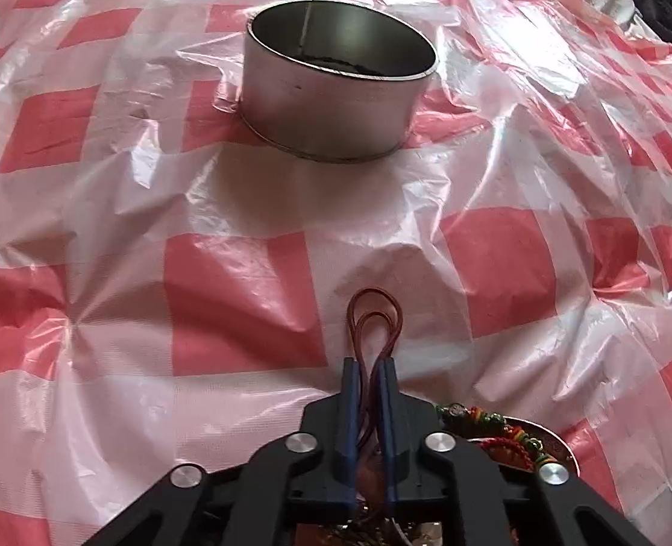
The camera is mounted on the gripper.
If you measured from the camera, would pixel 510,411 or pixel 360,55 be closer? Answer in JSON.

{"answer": "pixel 510,411"}

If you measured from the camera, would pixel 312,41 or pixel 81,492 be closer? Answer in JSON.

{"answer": "pixel 81,492"}

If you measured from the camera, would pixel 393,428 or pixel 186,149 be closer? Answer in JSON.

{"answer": "pixel 393,428"}

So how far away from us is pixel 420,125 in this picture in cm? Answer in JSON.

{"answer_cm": 20.0}

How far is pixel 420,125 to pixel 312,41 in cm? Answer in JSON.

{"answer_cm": 8.6}

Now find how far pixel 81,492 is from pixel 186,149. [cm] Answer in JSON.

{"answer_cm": 15.1}

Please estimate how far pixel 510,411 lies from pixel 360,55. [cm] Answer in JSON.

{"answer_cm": 21.2}

